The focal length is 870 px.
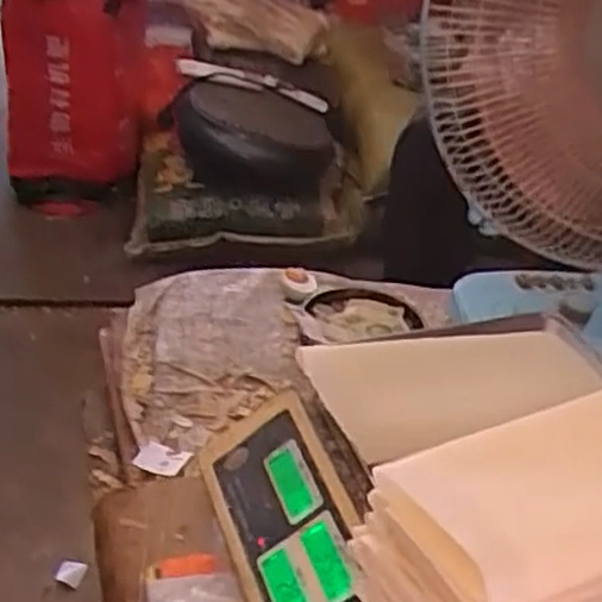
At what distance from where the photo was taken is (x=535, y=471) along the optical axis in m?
0.470

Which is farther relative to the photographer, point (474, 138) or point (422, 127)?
point (422, 127)

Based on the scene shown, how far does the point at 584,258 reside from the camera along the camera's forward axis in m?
0.846

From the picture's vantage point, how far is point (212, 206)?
1.795m

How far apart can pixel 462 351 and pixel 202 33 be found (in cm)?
155.2

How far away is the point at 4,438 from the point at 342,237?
0.841 meters

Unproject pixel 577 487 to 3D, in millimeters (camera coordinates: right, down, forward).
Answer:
(145, 98, 462)

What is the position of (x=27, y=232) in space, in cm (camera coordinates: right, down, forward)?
(-58.2, -14.6, 184.7)

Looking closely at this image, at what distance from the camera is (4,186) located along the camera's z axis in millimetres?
1905

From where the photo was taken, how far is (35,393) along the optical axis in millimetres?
1459

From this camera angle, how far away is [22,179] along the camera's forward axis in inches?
77.49

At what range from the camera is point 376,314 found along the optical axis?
3.043 ft

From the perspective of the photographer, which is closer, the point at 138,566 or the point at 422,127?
the point at 138,566

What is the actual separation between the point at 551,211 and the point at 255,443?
35.7 centimetres

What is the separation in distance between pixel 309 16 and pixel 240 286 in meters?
1.286

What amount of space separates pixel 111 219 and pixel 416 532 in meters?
1.585

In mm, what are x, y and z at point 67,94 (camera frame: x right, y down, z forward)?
(-477, -421, 1786)

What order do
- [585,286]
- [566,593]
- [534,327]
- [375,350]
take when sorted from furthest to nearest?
1. [585,286]
2. [534,327]
3. [375,350]
4. [566,593]

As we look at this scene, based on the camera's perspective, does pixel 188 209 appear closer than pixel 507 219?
No

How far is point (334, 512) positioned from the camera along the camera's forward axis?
0.590 metres

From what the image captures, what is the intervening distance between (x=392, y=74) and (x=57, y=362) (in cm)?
103.3

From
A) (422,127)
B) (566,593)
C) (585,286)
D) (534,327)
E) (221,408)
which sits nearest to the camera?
(566,593)

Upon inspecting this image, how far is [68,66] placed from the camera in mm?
1761
